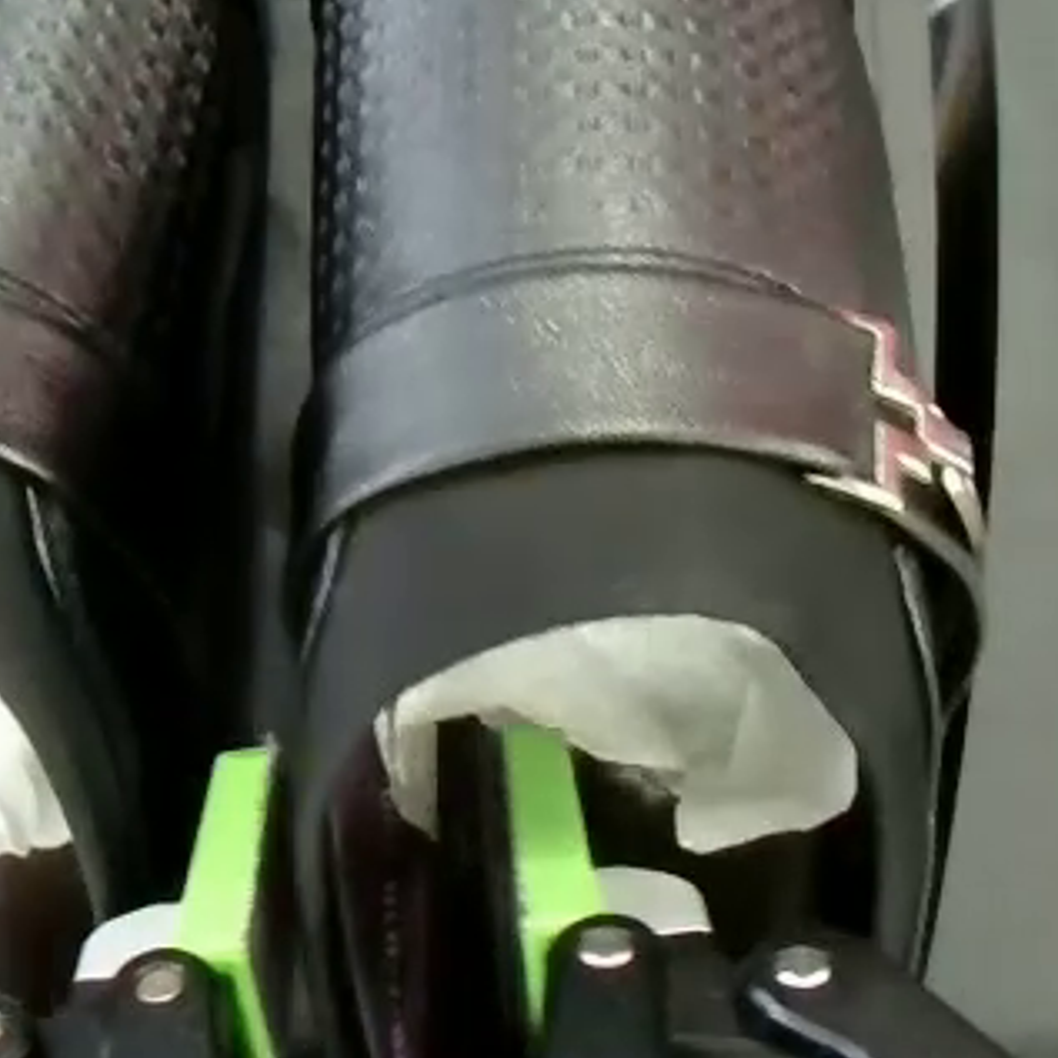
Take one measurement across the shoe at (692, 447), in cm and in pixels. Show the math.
True span ≈ 7.5 cm
Edges: (302, 435), (969, 457)
Span in the image = √((969 − 302)² + (457 − 435)²) = 667 px
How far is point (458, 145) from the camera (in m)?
0.138
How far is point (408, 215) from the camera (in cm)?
13.9
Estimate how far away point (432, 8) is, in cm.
14.6
